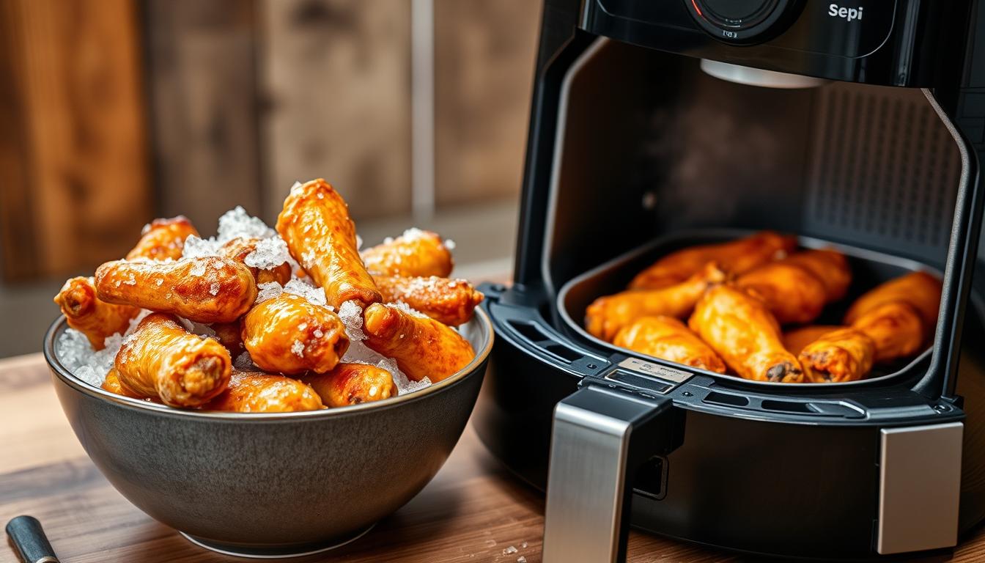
Of the bowl rim and the frozen chicken drumstick at (180, 288), the one you would call bigger is the bowl rim.
The longest visible dimension of the air fryer basket is 25.3 centimetres.
The camera sees the bowl rim at a depth of 81.7 centimetres.
